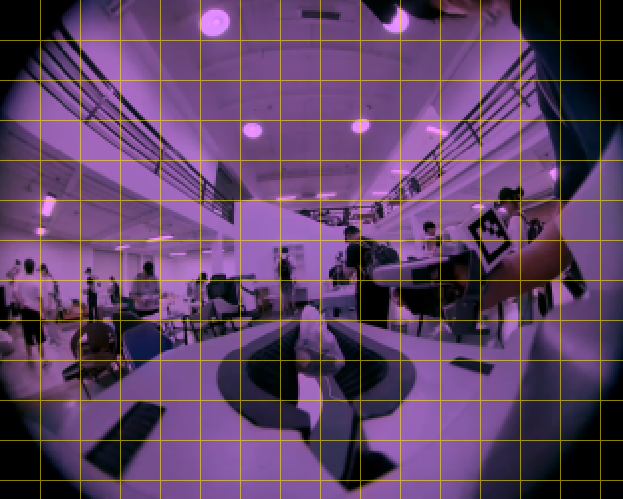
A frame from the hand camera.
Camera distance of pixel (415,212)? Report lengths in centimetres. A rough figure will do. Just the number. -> 432
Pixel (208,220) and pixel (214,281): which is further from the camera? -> pixel (208,220)
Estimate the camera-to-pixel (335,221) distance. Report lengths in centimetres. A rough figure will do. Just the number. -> 733
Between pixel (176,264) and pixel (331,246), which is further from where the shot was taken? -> pixel (176,264)
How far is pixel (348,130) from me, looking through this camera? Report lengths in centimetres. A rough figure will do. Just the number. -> 479
